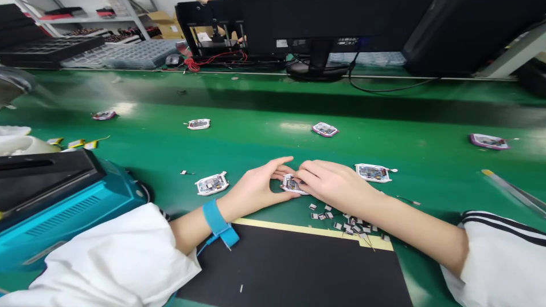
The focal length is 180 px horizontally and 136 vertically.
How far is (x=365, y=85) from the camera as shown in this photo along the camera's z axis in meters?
0.553

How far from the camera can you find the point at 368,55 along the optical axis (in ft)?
1.922

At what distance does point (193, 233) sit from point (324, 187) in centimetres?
17.4

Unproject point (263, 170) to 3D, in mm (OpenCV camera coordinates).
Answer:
(-15, 31, 259)

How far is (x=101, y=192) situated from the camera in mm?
212

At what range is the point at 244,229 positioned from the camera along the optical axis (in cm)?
25.9

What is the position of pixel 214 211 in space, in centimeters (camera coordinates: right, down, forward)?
(-7.6, 9.9, 23.8)

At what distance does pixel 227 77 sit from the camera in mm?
568

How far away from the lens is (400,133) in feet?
1.301

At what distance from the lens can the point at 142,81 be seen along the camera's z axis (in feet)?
2.055

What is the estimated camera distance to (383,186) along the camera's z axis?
310mm

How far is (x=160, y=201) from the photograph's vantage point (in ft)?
0.938

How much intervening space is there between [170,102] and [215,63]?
0.965 feet

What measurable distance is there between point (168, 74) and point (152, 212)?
67.0 centimetres

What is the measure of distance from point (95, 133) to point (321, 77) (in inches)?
26.80

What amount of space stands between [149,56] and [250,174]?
0.780 metres

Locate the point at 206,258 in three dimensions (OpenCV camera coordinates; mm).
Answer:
(-85, 173, 240)
